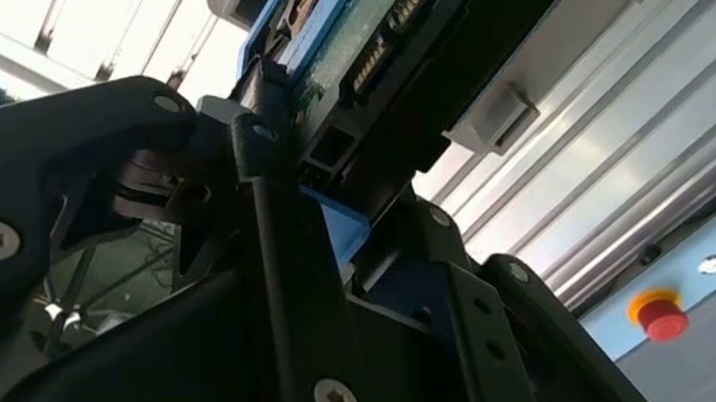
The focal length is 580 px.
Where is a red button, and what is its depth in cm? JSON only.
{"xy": [662, 319], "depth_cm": 39.8}
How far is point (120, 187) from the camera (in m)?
0.105
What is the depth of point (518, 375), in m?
0.085
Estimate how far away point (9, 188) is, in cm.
7.5
